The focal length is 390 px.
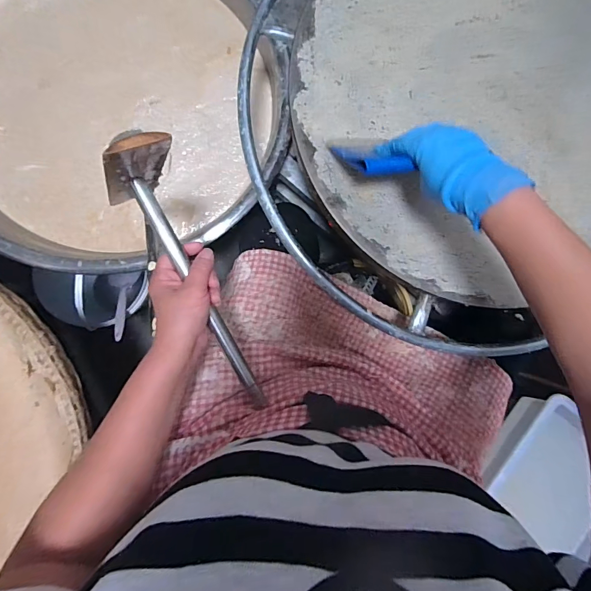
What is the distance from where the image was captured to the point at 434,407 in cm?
56.4

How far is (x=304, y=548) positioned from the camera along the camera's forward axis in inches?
9.43

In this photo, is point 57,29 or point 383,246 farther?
point 57,29

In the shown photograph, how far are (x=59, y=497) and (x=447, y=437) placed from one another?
0.435 m

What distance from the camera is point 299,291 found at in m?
0.594

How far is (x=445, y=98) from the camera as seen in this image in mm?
492

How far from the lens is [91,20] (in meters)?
0.689

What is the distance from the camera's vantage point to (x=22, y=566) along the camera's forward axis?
1.152 feet

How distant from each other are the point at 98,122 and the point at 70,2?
226mm

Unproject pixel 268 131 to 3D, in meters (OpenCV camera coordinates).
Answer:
(-0.047, -0.310, 0.695)

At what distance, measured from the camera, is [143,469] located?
392 millimetres

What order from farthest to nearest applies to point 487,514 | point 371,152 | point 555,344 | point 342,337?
point 342,337 → point 371,152 → point 555,344 → point 487,514

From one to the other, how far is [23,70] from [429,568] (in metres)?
0.888

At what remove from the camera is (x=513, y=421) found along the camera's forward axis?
74.8 centimetres

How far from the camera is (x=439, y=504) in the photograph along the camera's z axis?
0.266 metres

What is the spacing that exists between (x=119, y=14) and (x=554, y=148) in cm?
79.6

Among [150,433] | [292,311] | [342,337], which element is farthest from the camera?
[342,337]

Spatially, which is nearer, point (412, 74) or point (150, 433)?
point (150, 433)

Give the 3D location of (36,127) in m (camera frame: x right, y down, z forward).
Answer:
(-0.443, -0.297, 0.675)

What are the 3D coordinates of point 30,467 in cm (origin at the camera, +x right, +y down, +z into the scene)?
(-36.2, 23.1, 60.4)

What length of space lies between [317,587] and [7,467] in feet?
1.865

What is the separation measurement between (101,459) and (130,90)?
619mm

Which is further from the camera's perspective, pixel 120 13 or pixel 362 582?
pixel 120 13
